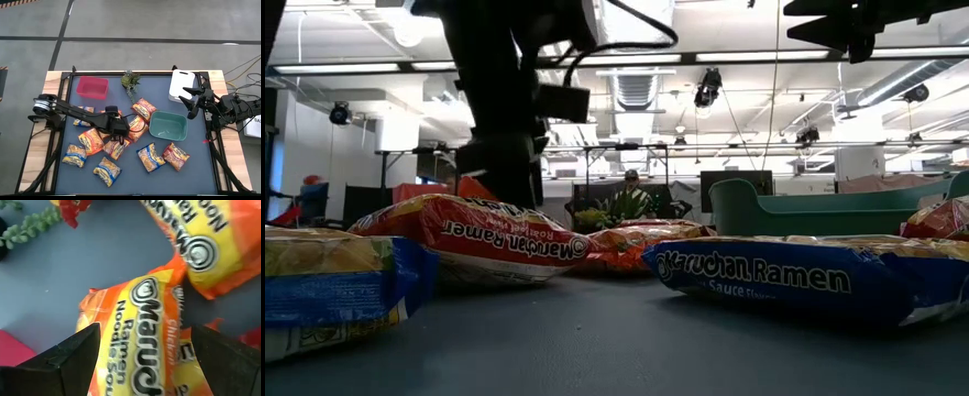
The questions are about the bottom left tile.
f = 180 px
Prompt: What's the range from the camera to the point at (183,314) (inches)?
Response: 6.0 in.

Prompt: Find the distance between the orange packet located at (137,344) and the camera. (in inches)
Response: 4.0 in.

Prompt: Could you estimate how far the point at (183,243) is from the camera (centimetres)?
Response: 11.7 cm.

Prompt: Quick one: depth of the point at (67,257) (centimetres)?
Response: 20.5 cm.

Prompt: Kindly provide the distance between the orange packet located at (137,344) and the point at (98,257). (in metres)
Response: 0.116 m.

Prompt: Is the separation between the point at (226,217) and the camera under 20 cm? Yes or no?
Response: Yes.

